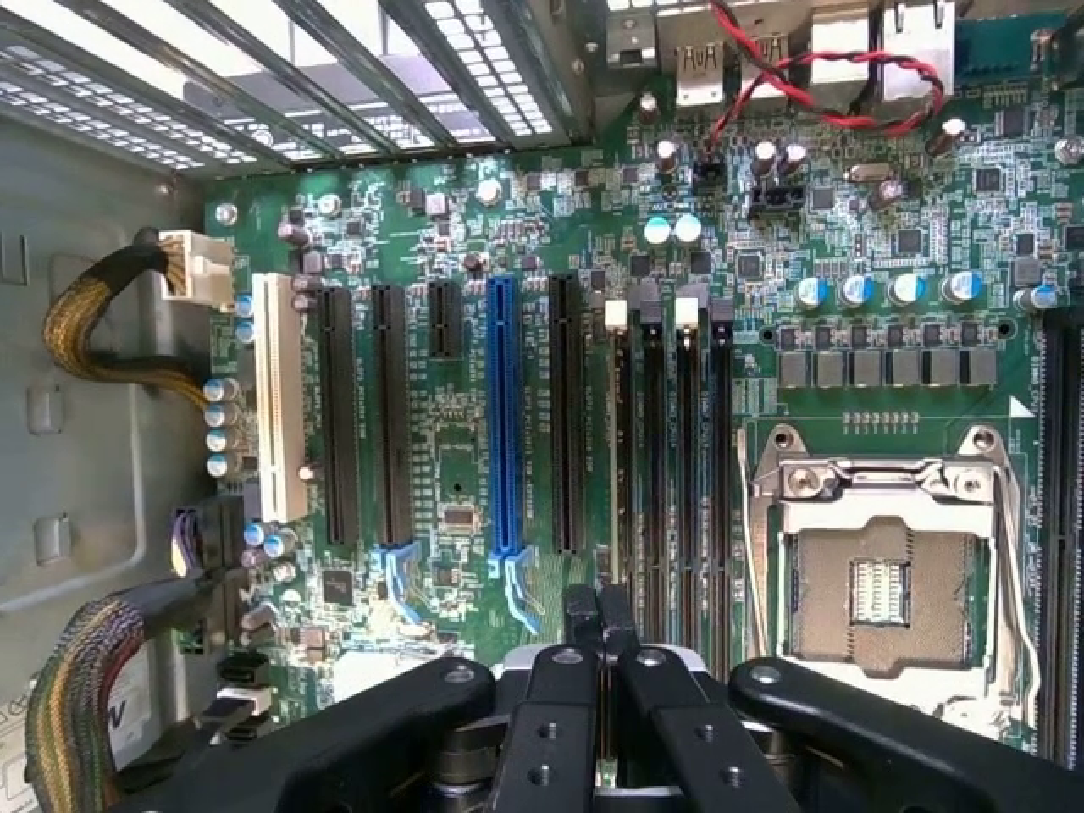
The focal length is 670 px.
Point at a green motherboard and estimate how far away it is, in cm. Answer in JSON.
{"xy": [729, 388], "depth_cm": 20.6}
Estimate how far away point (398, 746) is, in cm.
9.0
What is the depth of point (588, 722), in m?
0.088
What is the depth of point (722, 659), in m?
0.212
